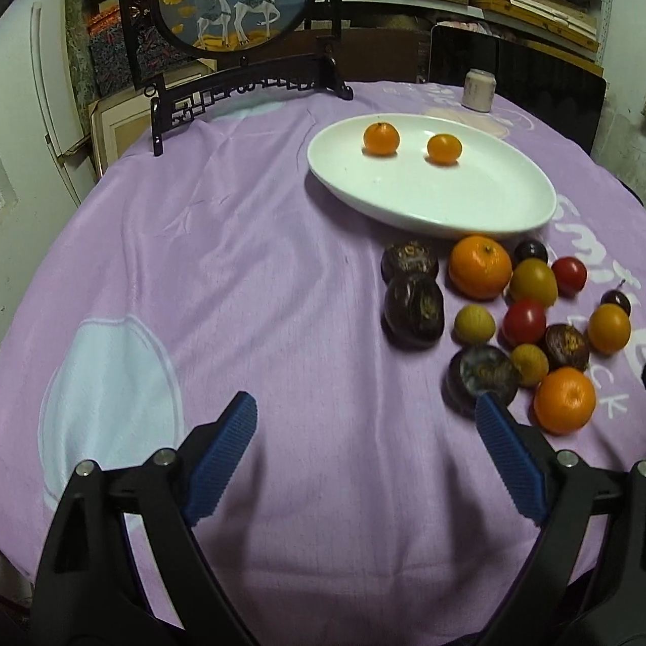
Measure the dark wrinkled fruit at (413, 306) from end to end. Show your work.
Real size ~ 4.2 cm
Endpoints: (412, 274), (415, 347)
Apparent size = sqrt((415 - 412)**2 + (347 - 274)**2) = 73 px
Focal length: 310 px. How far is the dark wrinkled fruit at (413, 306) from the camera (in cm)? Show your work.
Depth = focal length * real size / apparent size = 310 * 4.2 / 73 = 17.8 cm
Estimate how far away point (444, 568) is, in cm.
10.0
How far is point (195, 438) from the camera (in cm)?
7.6
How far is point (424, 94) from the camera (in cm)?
56.3
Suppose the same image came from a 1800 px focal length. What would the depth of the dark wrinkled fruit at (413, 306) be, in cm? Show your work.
Depth = focal length * real size / apparent size = 1800 * 4.2 / 73 = 103.6 cm
